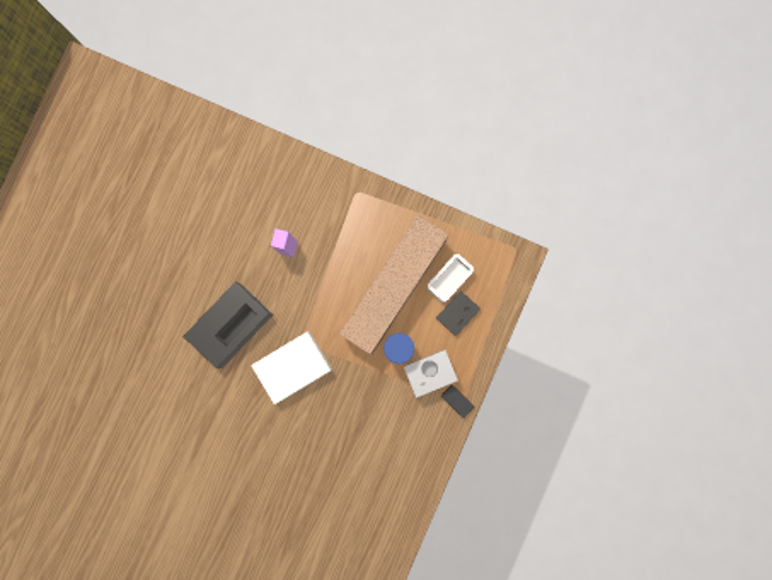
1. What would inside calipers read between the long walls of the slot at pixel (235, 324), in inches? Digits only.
1.1
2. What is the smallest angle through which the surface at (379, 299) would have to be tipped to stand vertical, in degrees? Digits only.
90
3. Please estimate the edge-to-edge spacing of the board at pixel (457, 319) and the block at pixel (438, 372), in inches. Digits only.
1.2
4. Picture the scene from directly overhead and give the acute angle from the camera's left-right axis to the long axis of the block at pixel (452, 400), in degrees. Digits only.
44
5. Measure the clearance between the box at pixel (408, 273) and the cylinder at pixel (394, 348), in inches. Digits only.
0.3
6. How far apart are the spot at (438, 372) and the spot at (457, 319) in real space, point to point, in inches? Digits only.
3.9
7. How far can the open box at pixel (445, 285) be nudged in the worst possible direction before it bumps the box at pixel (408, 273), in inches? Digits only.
0.6
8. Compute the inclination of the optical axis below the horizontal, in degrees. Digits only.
85
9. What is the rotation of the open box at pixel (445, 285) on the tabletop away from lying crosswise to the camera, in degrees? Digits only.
48
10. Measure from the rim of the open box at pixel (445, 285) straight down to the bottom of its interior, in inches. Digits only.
0.9
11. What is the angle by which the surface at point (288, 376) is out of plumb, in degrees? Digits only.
90
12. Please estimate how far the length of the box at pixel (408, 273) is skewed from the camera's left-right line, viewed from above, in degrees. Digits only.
57
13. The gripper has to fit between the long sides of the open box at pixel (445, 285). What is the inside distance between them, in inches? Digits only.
1.2
